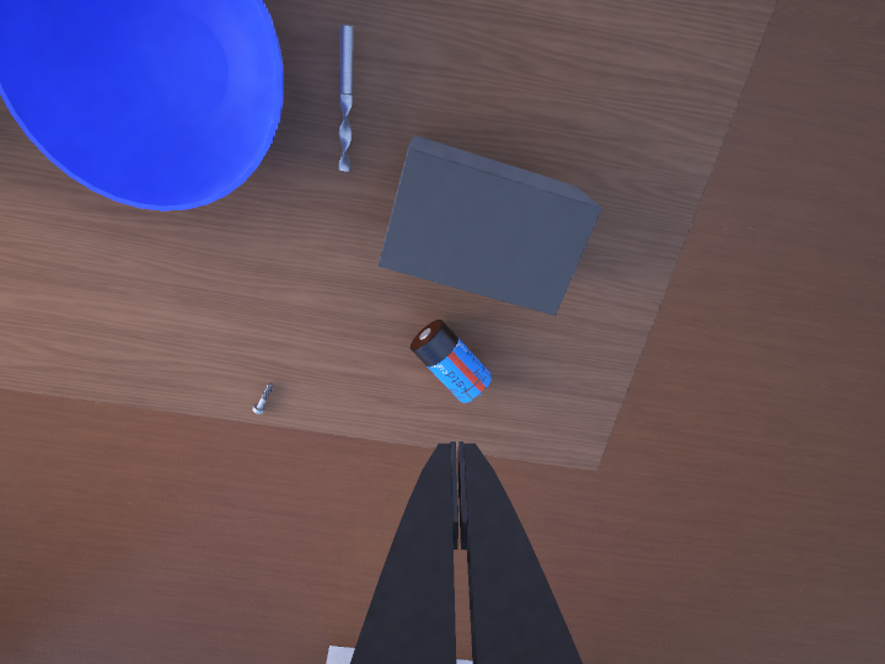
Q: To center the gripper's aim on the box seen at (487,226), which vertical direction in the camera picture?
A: up
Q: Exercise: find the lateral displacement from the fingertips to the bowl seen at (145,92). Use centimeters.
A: left: 19.5 cm
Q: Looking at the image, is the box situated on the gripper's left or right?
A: right
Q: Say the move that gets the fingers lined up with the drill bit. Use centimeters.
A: left: 6.5 cm / up: 8.7 cm
